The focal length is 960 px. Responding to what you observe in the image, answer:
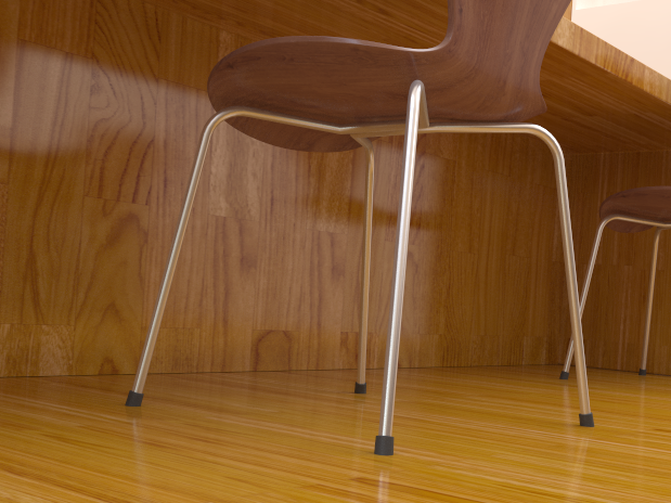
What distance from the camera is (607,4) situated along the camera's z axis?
3.57 meters

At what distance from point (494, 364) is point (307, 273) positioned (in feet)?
2.30

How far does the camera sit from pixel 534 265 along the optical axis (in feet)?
7.84

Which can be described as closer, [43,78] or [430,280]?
[43,78]

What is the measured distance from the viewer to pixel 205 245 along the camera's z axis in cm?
157

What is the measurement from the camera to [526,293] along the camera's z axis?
93.0 inches

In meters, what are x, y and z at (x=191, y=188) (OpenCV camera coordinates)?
(-0.16, -0.07, 1.11)

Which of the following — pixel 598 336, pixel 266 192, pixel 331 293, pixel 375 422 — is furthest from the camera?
pixel 598 336

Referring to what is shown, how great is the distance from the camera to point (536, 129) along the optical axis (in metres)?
1.14

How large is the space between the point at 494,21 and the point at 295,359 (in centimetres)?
87

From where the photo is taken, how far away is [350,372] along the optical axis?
178 cm

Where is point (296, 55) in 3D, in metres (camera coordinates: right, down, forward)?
(-0.04, -0.20, 0.99)

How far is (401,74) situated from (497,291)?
1344 mm

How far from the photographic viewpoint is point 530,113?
115 cm

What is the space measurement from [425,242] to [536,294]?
50cm

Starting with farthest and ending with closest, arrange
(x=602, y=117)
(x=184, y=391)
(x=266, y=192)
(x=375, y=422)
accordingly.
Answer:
(x=602, y=117) → (x=266, y=192) → (x=184, y=391) → (x=375, y=422)

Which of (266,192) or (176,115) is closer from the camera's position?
(176,115)

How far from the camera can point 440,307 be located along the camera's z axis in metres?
2.08

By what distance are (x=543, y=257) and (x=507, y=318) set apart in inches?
8.8

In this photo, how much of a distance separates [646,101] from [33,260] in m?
1.18

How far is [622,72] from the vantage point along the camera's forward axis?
170 cm

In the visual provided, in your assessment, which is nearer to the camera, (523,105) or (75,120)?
(523,105)

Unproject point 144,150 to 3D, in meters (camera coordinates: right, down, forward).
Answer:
(-0.29, -0.15, 1.48)
